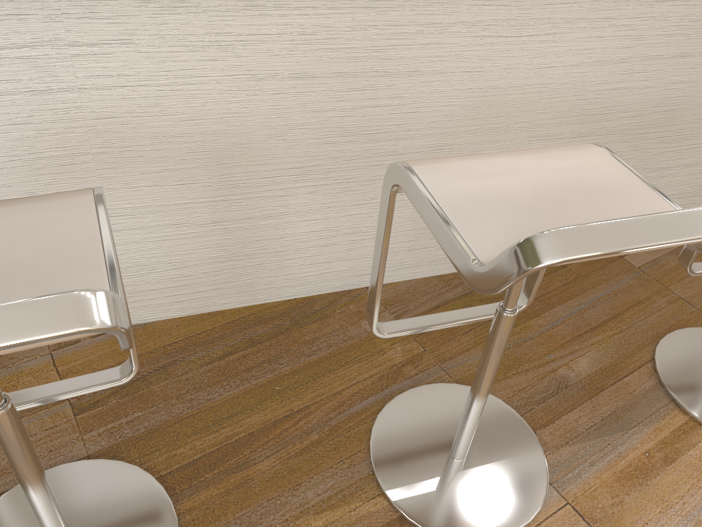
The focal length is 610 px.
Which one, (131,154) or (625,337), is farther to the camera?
(625,337)

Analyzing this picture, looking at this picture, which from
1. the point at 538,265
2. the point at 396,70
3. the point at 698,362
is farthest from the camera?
the point at 698,362

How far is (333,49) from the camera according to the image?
4.43 feet

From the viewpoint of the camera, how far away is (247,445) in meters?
1.41

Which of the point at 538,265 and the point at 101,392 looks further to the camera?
the point at 101,392

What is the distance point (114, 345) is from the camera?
63.4 inches

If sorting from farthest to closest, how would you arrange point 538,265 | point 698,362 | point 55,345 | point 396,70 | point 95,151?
1. point 698,362
2. point 55,345
3. point 396,70
4. point 95,151
5. point 538,265

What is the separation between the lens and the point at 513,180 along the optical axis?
985 millimetres

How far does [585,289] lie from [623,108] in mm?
567

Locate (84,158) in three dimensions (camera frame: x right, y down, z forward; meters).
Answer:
(-0.58, -0.23, 1.33)

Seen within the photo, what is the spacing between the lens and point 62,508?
125 centimetres

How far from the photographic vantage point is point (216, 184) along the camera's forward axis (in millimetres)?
1477

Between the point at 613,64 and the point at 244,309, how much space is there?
47.8 inches

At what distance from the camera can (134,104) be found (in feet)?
4.24

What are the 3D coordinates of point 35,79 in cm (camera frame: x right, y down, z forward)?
(-62, -36, 120)

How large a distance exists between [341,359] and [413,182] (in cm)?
79

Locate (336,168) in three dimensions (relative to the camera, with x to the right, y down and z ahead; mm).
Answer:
(-38, -243, 1556)

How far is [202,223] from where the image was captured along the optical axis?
60.4 inches

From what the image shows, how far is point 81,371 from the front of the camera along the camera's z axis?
5.05 ft

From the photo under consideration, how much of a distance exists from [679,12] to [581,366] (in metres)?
0.97

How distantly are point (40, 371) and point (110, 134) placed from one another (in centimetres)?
65

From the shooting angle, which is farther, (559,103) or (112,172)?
(559,103)

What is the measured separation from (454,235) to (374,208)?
2.74ft
